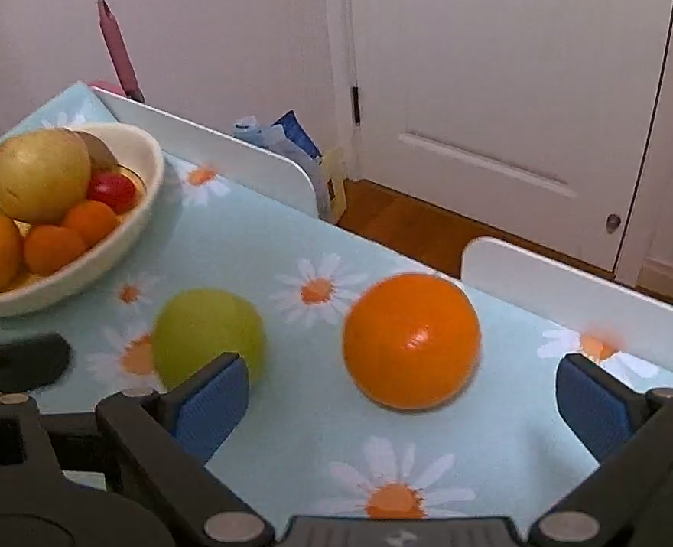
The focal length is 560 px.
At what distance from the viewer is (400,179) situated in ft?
5.154

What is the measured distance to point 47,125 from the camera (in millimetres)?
437

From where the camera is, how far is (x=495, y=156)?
1.311 meters

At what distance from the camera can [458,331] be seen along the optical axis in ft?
0.766

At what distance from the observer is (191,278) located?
0.335 meters

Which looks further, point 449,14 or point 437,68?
point 437,68

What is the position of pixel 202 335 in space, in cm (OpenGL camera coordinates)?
(-5.8, -2.7, -24.3)

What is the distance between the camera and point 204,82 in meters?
1.149

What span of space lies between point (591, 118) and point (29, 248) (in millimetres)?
1099

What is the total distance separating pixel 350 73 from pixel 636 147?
75.3 cm

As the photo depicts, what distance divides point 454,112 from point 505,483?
1.199 m

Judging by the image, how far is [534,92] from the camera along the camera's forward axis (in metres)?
1.129

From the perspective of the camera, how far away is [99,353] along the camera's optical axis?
29.9 centimetres

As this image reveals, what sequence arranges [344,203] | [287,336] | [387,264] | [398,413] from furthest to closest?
1. [344,203]
2. [387,264]
3. [287,336]
4. [398,413]

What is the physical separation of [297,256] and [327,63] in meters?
1.219

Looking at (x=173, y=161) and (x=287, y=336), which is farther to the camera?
(x=173, y=161)

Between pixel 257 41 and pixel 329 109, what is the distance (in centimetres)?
35.2

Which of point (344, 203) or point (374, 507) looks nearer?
point (374, 507)

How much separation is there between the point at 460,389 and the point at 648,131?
1.014m

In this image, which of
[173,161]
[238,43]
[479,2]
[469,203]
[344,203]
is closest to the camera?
[173,161]

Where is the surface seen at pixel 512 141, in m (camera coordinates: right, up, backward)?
(0.404, 0.303, -1.251)

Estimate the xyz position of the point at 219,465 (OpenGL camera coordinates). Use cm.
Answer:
(-5.4, -8.7, -24.5)

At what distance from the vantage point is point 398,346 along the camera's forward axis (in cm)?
23.5
